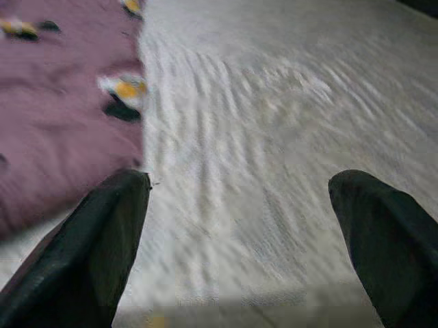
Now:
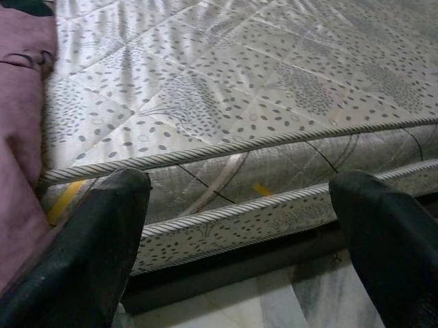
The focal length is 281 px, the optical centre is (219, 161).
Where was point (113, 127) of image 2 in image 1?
[193, 256]
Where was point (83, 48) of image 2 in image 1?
[166, 156]
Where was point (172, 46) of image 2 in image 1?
[246, 160]
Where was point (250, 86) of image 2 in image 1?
[325, 211]
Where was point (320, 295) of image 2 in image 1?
out of view
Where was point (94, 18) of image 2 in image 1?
[177, 124]
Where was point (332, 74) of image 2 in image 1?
hidden
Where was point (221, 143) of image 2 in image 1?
[299, 287]
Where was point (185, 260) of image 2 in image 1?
out of view
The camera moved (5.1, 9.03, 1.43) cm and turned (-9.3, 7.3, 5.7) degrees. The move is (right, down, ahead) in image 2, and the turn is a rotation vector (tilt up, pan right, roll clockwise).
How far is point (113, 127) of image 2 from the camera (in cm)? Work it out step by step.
In image 1: (193, 256)
Lens distortion: small
Corrected for the turn = (193, 256) rotated by (9.3, -7.3, -5.7) degrees = (165, 212)
Parallax in y = 212 - 127 = 85 px
Pixels from centre = 212 - 161 = 51 px
Depth = (focal length · move down - pixels from centre · move ahead) / parallax = (281 · 9.03 - 51 · 1.43) / 85 = (2537.43 - 72.93) / 85 = 2464.5 / 85 = 29.0 cm
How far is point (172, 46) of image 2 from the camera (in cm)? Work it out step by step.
In image 1: (246, 160)
Lens distortion: small
Corrected for the turn = (246, 160) rotated by (9.3, -7.3, -5.7) degrees = (208, 113)
Parallax in y = 113 - 46 = 67 px
Pixels from centre = 113 - 161 = -48 px
Depth = (focal length · move down - pixels from centre · move ahead) / parallax = (281 · 9.03 - (-48) · 1.43) / 67 = (2537.43 - (-68.64)) / 67 = 2606.07 / 67 = 38.9 cm
